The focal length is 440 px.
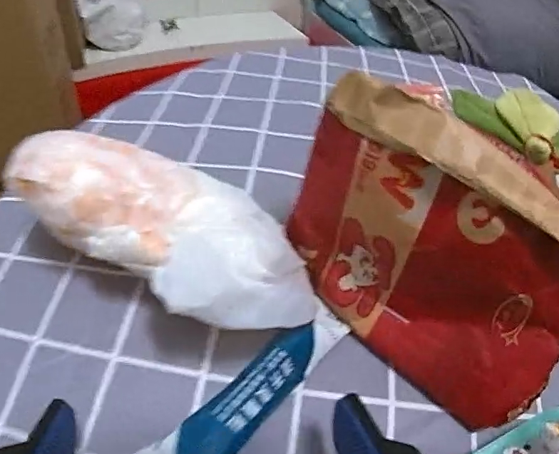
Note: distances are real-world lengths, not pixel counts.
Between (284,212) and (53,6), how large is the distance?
85.8 centimetres

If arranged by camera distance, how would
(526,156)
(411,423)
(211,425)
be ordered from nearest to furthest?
1. (211,425)
2. (411,423)
3. (526,156)

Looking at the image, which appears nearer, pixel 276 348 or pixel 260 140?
pixel 276 348

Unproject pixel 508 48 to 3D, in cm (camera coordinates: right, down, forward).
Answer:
(58.5, -45.7, 92.8)

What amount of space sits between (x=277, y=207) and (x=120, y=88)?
1.04m

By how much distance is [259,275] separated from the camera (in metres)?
0.14

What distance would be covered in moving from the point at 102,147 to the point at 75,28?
3.454ft

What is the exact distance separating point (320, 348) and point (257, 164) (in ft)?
0.36

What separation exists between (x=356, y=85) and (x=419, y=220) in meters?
0.04

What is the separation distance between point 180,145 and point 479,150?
162 mm

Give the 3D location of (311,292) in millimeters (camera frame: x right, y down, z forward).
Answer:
(11, 22, 150)

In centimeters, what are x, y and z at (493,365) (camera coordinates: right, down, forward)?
(7.2, 4.2, 12.7)

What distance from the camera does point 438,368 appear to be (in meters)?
0.13

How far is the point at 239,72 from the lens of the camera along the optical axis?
0.995 ft

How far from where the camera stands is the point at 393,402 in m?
0.14

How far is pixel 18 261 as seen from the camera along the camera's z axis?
167 mm

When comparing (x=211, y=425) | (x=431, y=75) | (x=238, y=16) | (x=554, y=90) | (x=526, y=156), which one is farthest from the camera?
(x=238, y=16)

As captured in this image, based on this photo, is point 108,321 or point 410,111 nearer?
point 410,111

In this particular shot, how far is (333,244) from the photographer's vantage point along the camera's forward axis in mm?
153

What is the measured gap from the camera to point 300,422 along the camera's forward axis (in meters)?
0.13

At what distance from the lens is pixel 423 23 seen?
0.94 meters

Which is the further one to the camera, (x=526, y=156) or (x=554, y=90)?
(x=554, y=90)

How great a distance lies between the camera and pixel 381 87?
0.415 ft
